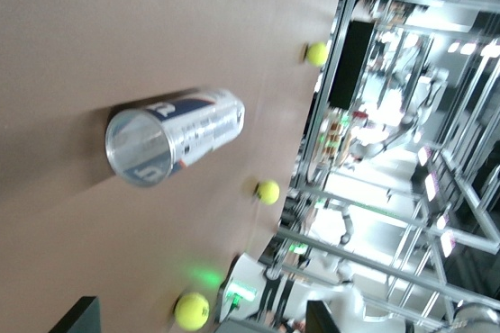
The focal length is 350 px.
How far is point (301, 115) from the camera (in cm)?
135.7
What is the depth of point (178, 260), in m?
0.620
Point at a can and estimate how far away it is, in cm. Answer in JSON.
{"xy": [153, 140], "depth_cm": 32.9}
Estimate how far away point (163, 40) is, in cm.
37.7
